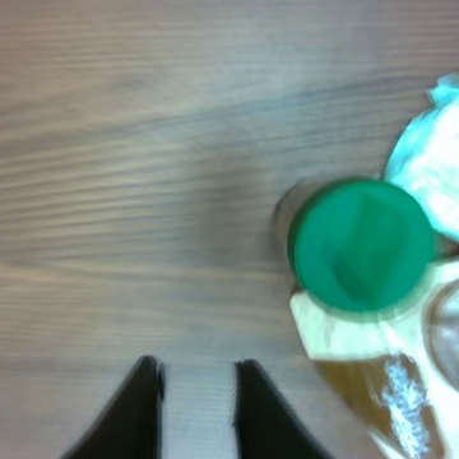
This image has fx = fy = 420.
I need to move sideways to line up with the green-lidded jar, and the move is 67mm to the right.
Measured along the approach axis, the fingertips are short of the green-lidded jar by 111mm.
